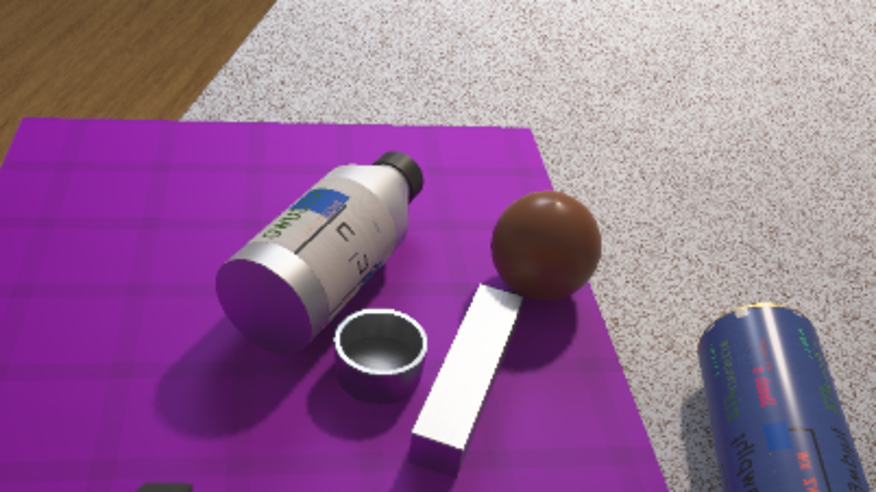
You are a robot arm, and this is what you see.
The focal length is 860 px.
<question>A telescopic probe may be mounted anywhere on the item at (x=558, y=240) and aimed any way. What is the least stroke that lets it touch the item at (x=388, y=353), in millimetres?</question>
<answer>59</answer>
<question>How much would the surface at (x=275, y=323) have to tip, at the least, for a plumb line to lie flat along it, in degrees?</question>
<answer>0</answer>
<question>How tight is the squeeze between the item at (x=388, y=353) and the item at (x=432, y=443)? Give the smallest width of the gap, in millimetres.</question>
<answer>10</answer>
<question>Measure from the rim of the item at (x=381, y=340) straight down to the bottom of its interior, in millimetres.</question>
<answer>16</answer>
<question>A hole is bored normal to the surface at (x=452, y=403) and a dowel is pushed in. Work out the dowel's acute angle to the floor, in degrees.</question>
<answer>90</answer>
